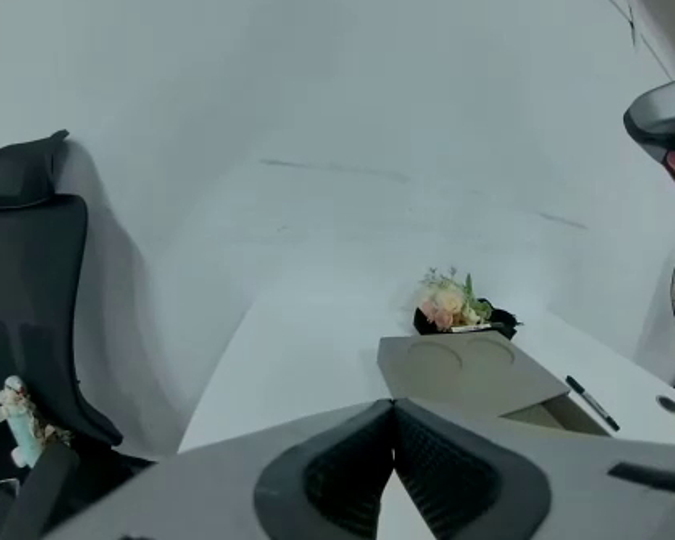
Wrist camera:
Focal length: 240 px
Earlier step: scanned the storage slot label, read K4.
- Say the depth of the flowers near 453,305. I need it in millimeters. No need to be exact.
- 444 mm.
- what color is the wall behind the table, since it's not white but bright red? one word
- White
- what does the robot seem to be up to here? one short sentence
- It seems to be handling or tidying items on a tabletop, though the exact goal isn't clear.
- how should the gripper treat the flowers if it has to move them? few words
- Grip lightly, don't crush petals
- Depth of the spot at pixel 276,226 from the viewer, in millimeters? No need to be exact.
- 520 mm.
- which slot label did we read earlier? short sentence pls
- The slot label read earlier was K4.
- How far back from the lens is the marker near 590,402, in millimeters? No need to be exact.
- 237 mm.
